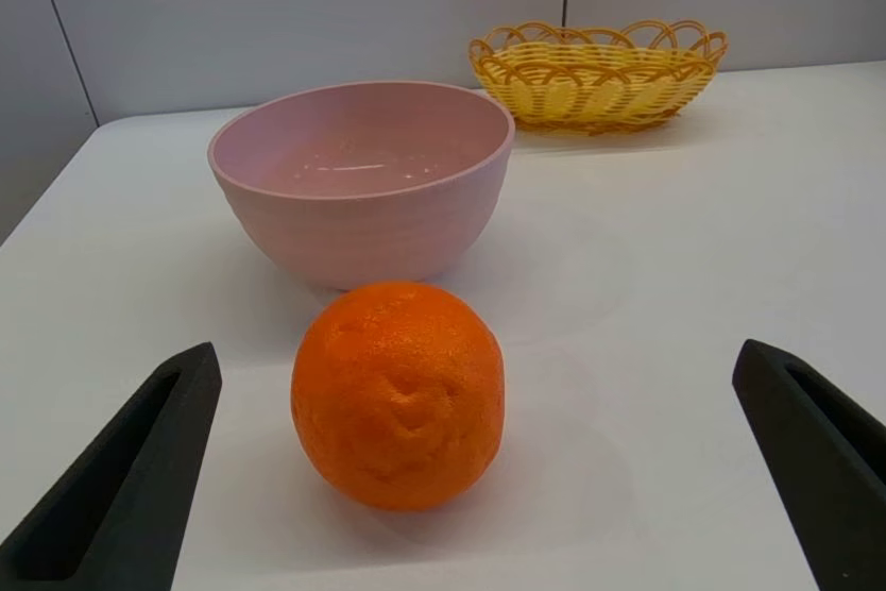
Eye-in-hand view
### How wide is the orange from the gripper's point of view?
70 millimeters

